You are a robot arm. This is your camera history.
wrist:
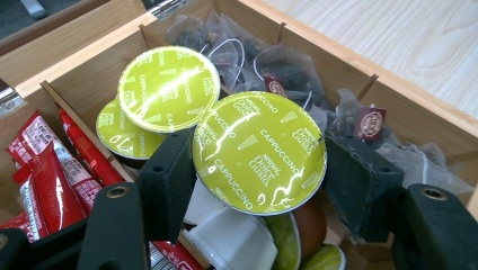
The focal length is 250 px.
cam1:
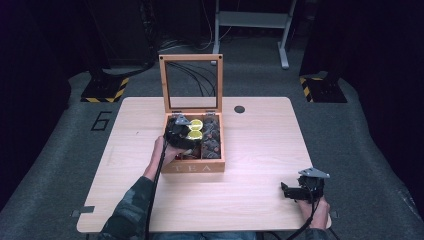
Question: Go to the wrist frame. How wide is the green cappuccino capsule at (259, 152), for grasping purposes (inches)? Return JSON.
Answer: {"estimate_in": 1.9}

